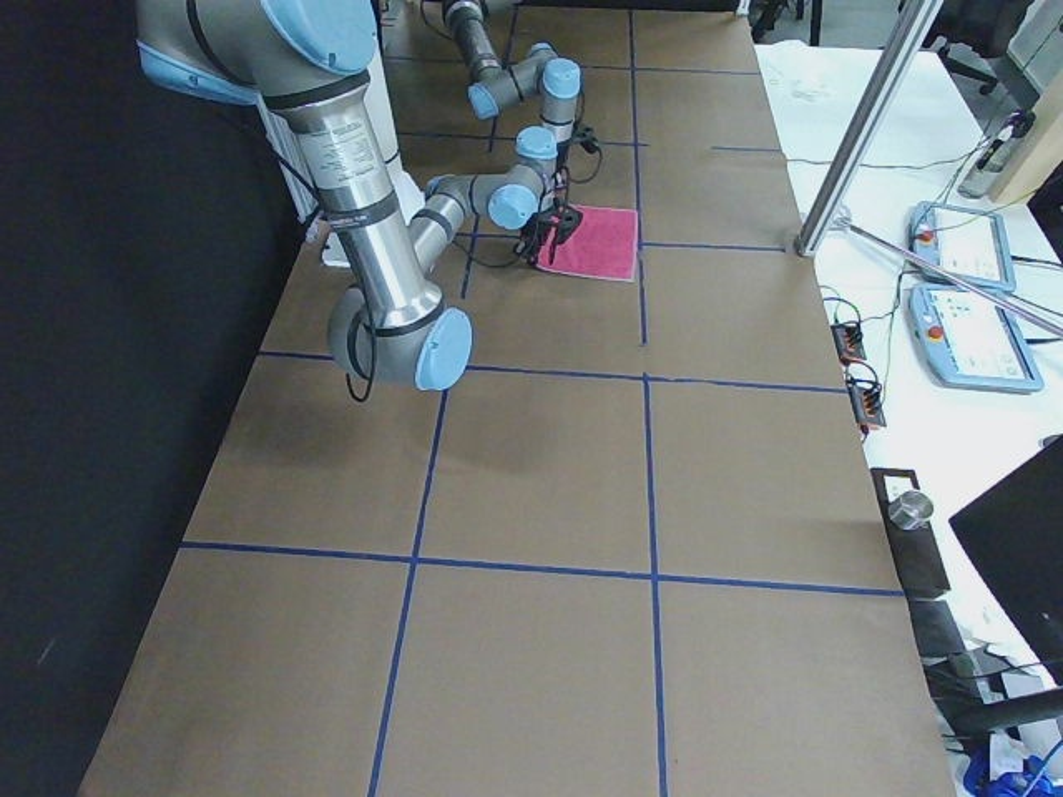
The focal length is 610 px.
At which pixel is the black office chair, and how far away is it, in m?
(987, 27), 2.964 m
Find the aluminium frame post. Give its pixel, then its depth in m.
(912, 25), 1.017 m
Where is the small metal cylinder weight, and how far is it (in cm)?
(914, 508), 108.7 cm
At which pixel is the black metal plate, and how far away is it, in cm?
(917, 555), 106.3 cm
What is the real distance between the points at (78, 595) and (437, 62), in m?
1.742
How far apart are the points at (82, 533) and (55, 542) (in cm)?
5.0
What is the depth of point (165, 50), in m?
0.632
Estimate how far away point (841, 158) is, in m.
1.241
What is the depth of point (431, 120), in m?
1.763
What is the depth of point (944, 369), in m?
1.343
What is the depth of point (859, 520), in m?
1.060
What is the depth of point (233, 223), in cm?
128.8
